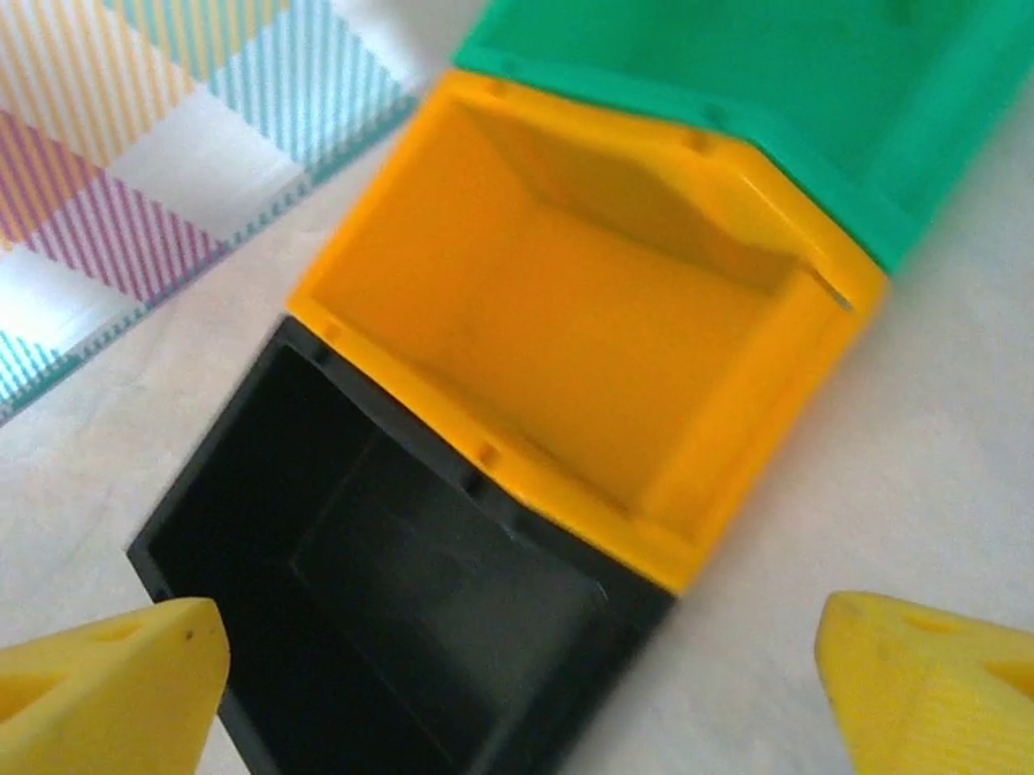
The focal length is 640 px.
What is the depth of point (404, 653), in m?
0.270
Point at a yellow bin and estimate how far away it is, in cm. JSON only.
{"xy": [598, 291], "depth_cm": 28.2}
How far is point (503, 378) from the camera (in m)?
0.292
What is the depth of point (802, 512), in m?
0.218
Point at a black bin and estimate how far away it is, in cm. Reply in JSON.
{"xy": [422, 628], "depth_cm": 27.0}
